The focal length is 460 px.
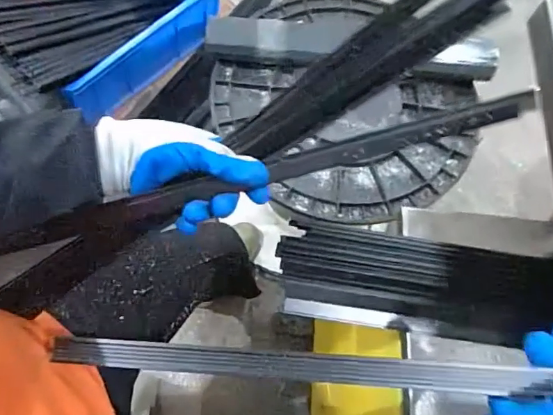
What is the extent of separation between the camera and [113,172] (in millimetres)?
387

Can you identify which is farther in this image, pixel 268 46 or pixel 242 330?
pixel 242 330

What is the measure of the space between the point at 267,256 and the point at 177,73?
0.547m

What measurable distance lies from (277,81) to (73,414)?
676mm

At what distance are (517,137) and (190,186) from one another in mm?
1140

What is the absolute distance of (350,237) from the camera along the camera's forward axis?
1.642 ft

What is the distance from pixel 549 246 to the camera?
0.528 meters

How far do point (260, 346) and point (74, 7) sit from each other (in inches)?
36.65

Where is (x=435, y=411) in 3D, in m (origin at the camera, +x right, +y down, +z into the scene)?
(0.149, 0.196, 0.465)

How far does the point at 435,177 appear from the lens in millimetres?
849

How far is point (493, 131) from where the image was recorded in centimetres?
129.6

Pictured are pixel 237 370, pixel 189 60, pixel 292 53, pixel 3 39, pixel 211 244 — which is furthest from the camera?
pixel 189 60

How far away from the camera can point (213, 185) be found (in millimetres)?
402

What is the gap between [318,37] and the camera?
828mm

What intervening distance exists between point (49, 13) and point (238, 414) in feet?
3.365

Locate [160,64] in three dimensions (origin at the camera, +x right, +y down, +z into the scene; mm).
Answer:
(-299, -367, 1162)

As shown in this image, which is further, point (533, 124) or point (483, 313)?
point (533, 124)

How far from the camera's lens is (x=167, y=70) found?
1187 mm

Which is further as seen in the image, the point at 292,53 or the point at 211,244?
the point at 292,53

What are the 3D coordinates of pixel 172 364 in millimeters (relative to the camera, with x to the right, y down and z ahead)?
(-73, 110, 319)

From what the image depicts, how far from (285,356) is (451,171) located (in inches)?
24.96

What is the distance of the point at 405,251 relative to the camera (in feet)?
1.655

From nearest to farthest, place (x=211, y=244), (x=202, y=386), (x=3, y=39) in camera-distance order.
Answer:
1. (x=211, y=244)
2. (x=3, y=39)
3. (x=202, y=386)
